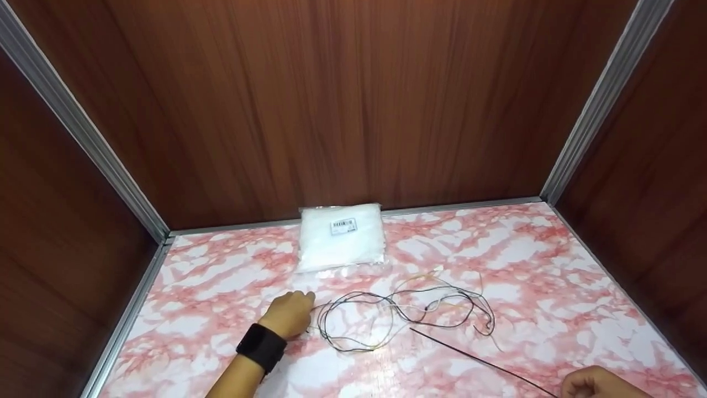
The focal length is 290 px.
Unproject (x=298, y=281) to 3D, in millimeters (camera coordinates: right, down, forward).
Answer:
(-121, 197, 717)

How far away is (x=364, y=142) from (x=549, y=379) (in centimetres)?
62.0

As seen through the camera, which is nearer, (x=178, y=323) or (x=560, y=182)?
(x=178, y=323)

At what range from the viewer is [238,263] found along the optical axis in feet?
2.531

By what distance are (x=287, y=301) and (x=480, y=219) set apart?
583 mm

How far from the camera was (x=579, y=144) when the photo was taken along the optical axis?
773mm

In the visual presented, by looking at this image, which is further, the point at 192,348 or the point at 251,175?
the point at 251,175

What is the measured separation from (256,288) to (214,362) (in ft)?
0.573

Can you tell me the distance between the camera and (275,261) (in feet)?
2.514

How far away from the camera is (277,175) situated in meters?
0.803

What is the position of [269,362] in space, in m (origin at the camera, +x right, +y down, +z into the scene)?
(-0.130, 0.266, 0.483)

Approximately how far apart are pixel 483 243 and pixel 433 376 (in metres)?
0.371

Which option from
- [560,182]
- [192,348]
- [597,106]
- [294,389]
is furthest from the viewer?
[560,182]

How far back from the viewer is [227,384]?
44.8 cm

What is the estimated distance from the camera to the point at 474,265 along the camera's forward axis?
72.0 cm

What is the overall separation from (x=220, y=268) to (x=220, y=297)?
8.8 cm

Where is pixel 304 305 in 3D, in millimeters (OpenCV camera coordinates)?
(-86, 205, 575)

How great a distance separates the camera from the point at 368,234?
0.767 metres

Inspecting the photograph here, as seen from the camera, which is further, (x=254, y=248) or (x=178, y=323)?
(x=254, y=248)

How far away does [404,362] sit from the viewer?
0.569 metres

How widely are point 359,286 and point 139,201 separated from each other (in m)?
0.643

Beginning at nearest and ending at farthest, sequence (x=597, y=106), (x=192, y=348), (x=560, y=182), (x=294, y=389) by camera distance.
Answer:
1. (x=294, y=389)
2. (x=192, y=348)
3. (x=597, y=106)
4. (x=560, y=182)

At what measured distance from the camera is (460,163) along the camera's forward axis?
82.1 cm
